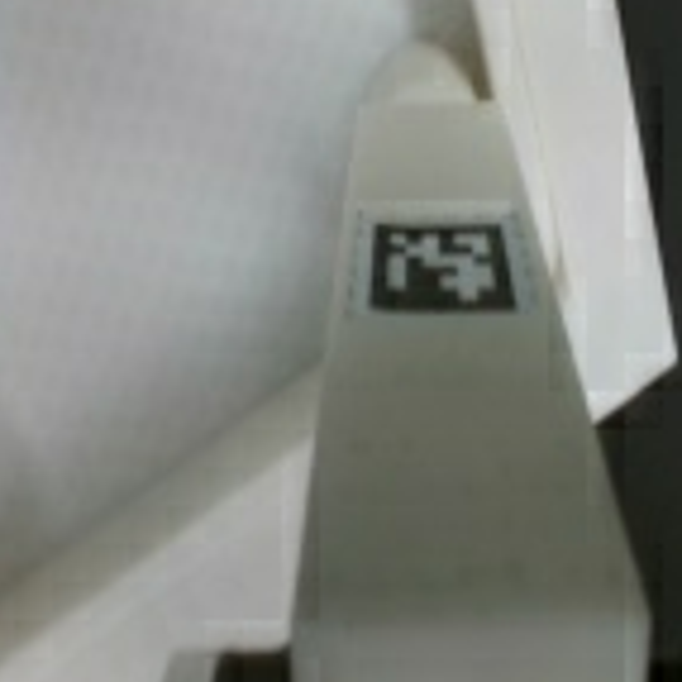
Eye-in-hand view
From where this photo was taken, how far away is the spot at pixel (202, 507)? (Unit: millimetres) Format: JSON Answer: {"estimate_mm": 193}
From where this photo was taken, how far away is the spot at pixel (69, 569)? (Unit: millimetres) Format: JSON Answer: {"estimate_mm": 209}
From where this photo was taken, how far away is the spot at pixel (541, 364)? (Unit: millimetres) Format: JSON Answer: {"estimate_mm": 87}
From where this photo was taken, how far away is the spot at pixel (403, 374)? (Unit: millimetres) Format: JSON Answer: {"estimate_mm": 87}
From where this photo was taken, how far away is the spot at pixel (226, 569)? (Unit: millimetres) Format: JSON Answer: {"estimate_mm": 192}
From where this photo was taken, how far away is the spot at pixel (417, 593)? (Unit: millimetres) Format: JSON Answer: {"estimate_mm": 66}
